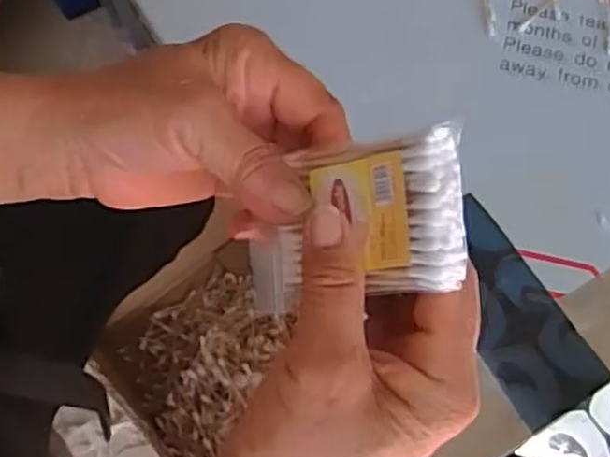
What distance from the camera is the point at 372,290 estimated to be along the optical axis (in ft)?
0.836

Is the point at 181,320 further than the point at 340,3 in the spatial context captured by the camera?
Yes

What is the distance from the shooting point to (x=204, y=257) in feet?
3.037

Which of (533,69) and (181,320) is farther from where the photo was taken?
(181,320)

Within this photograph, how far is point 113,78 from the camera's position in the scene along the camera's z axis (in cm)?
26.8

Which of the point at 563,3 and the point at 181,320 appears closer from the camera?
the point at 563,3

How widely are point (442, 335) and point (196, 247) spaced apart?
0.713 m

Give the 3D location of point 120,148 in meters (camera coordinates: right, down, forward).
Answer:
(-0.067, -0.030, 0.270)

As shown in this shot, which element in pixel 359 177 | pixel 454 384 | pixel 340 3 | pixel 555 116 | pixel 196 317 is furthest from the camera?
pixel 196 317

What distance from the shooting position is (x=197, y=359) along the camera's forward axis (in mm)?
833

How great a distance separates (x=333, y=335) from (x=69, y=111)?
126mm

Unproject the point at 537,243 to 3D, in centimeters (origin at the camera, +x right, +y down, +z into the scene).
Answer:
(15.0, 1.0, 45.4)

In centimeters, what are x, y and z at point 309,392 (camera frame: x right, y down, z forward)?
(0.2, 5.1, 22.5)

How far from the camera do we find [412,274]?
238 millimetres

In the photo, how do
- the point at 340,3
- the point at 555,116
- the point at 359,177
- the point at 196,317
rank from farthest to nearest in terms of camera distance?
the point at 196,317, the point at 340,3, the point at 555,116, the point at 359,177

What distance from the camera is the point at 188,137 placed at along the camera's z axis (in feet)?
0.857

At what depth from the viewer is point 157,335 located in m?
0.887

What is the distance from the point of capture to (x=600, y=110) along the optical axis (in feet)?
1.619

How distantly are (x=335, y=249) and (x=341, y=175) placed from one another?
3.0cm

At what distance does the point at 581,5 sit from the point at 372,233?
0.375 metres

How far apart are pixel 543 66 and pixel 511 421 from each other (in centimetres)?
25.5

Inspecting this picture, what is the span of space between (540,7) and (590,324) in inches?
9.70

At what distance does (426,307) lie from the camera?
9.62 inches
